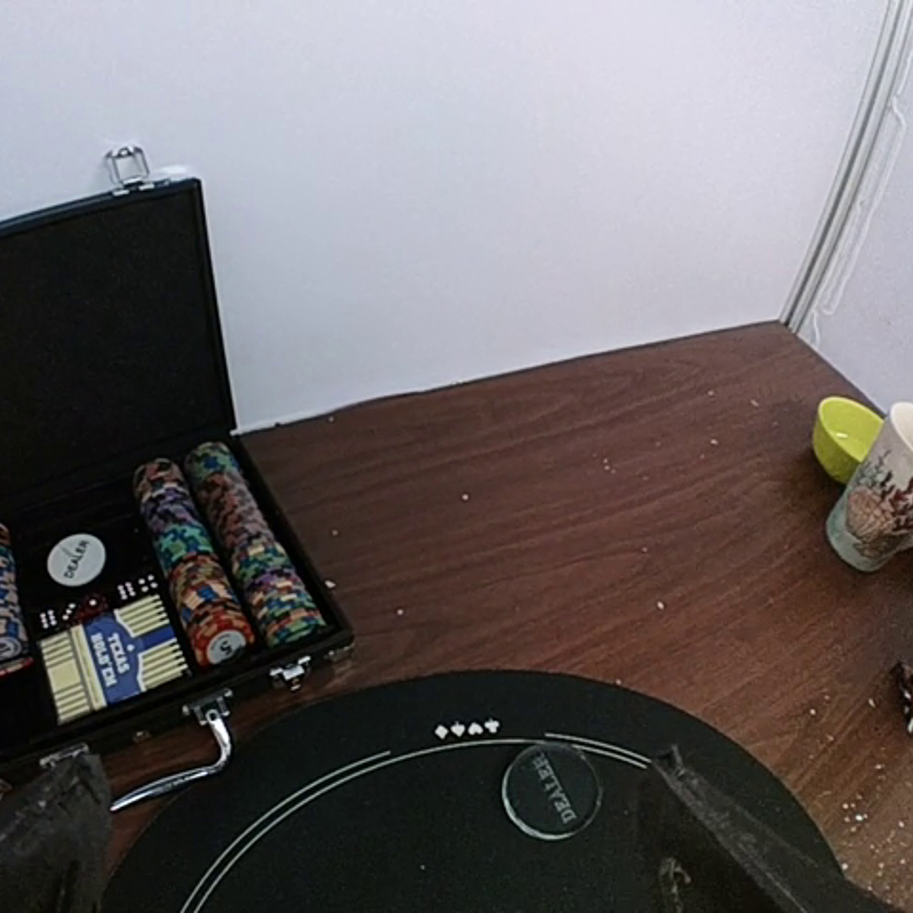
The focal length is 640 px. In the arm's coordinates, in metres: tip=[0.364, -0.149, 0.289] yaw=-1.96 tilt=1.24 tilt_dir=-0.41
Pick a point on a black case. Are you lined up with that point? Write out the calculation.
Black case: at (0, 369)
Spot straight below the gripper: below the picture
Error right in the picture ≈ -0.252 m
Error up in the picture ≈ 0.299 m
Picture right, in the arm's axes = (cos(yaw), sin(yaw)) = (cos(-1.96), sin(-1.96)) = (-0.379, -0.925)
Picture up, in the arm's axes = (-sin(yaw), cos(yaw)) = (0.925, -0.379)
Move = error right × picture right + error up × picture up = -0.252 × (-0.379, -0.925) + 0.299 × (0.925, -0.379) = (0.372, 0.120) m
Goal = tip + move = (0.364, -0.149) + (0.372, 0.120) = (0.736, -0.029) m
Distance to move = √(0.372² + 0.120²) = 0.391 m
Lined up (within 0.02 m)? 0.391 ≥ 0.02, so no
